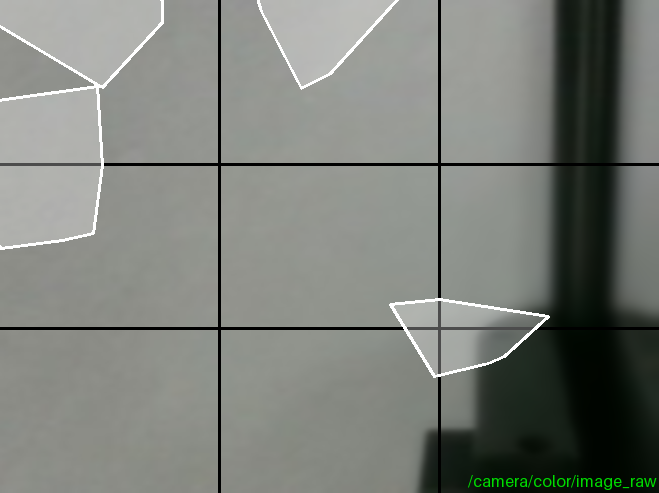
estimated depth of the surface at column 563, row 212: 9.5 centimetres
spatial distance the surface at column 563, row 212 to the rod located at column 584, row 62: 1.6 centimetres
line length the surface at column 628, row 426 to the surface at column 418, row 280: 3.3 centimetres
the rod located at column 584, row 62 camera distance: 9.1 centimetres
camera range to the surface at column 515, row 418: 7.5 centimetres
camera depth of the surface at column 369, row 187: 10.5 centimetres
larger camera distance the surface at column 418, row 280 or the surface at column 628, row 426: The surface at column 418, row 280
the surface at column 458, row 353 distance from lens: 10.6 centimetres
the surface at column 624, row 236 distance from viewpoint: 9.2 centimetres
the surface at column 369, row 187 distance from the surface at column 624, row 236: 3.0 centimetres
